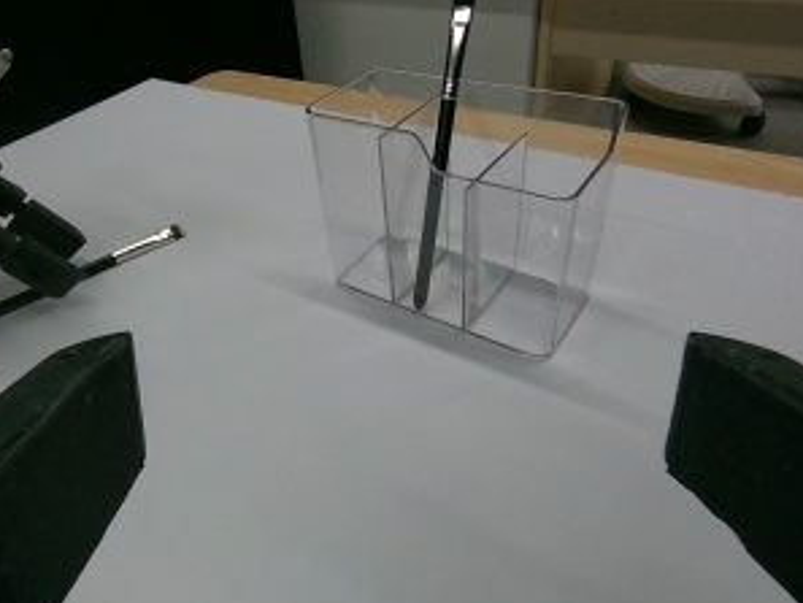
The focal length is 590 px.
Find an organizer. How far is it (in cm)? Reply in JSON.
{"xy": [525, 201], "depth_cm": 22.4}
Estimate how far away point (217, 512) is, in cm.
23.1
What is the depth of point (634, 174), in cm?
38.6
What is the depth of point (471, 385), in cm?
26.5
